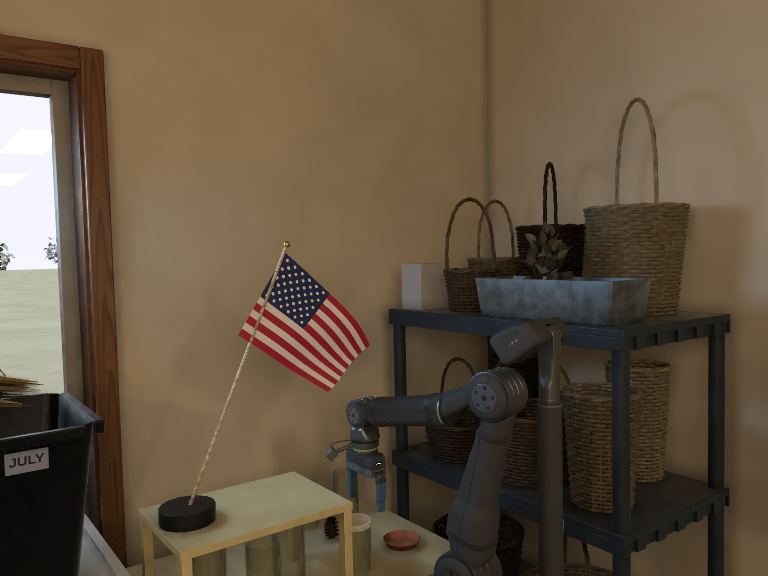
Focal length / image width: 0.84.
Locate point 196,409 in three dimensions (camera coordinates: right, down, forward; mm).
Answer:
(-534, 346, 1857)

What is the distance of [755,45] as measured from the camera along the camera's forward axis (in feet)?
5.64

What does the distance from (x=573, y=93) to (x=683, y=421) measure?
110.6 centimetres

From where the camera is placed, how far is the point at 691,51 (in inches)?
73.12

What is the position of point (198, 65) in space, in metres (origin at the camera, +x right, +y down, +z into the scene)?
(-0.521, -0.625, 1.832)

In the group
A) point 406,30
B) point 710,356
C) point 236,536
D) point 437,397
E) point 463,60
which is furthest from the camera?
point 463,60

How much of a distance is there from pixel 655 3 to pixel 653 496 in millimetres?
1420

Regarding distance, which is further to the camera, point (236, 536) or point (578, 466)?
point (578, 466)

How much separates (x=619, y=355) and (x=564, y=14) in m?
1.28

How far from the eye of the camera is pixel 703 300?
1.87m

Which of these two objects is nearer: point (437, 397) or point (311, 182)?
point (437, 397)

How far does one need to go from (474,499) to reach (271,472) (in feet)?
2.73

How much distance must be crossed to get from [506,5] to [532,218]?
795 mm

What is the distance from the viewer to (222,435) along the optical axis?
190.6 centimetres

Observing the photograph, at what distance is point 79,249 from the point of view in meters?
1.72

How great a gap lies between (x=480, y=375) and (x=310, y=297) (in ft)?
1.54

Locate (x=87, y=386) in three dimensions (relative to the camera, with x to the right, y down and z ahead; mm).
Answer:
(-782, 260, 1721)

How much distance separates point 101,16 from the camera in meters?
1.68

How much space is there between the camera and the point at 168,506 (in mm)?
1402

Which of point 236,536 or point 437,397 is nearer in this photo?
point 236,536

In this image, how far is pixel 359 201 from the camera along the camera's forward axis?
2.17 m

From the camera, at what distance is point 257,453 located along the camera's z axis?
1.97 m

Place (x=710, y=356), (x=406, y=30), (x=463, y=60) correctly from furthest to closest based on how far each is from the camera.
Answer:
(x=463, y=60), (x=406, y=30), (x=710, y=356)
